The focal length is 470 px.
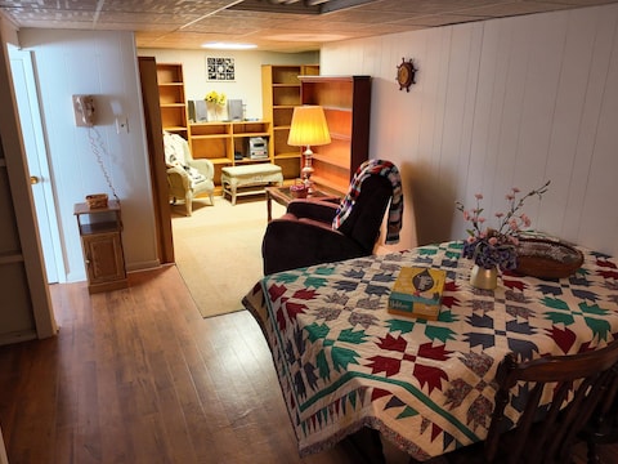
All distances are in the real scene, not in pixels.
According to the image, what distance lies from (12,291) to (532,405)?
9.80 ft

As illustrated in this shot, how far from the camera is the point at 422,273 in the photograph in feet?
6.33

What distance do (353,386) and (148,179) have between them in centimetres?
312

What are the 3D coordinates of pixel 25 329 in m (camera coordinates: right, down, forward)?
(-1.86, 0.64, 3.03)

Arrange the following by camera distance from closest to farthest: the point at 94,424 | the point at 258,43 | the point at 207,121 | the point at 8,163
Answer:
1. the point at 94,424
2. the point at 8,163
3. the point at 258,43
4. the point at 207,121

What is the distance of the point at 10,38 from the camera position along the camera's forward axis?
10.1ft

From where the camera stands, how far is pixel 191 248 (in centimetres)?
472

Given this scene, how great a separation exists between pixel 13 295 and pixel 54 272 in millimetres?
1007

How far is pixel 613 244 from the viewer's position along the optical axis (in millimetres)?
2345

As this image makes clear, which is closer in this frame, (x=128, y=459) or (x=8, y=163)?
(x=128, y=459)

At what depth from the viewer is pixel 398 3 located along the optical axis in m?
2.33

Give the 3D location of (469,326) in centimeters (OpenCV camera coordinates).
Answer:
(57, 34, 169)

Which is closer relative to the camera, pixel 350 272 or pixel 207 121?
pixel 350 272

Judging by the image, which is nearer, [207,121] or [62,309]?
[62,309]

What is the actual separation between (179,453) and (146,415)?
0.34 m

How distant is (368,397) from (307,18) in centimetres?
243

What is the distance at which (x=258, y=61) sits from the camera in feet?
23.2

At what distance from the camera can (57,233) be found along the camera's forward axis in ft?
12.6

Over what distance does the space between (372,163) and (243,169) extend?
3207 millimetres

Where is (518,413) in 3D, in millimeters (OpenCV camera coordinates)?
(690, 598, 1564)

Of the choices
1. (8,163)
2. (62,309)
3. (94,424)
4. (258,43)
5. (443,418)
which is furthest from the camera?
(258,43)

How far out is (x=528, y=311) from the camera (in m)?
1.81

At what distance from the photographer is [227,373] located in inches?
105
